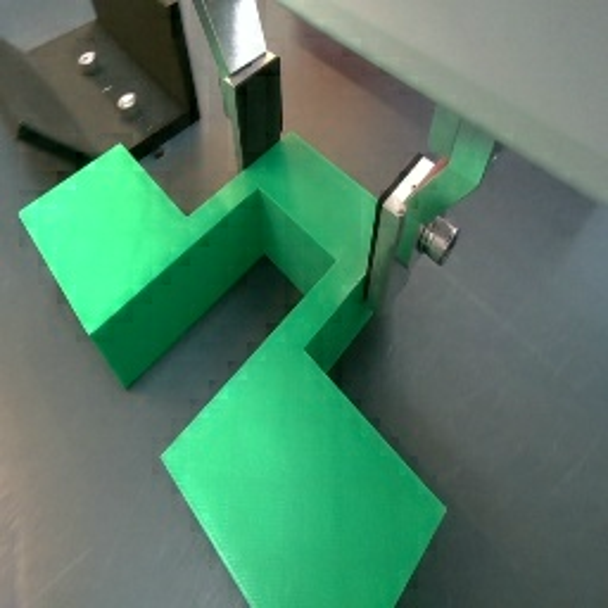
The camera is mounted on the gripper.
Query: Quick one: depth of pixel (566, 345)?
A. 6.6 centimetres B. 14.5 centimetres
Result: B
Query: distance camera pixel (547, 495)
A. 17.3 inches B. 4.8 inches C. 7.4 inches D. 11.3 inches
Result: B
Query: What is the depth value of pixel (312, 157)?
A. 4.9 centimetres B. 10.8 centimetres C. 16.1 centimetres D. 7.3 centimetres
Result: C
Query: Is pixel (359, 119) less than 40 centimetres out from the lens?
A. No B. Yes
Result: B
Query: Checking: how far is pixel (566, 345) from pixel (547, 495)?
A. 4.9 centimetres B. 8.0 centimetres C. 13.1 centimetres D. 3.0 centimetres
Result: A
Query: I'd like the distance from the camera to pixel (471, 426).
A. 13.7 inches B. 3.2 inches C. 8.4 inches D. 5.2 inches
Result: D
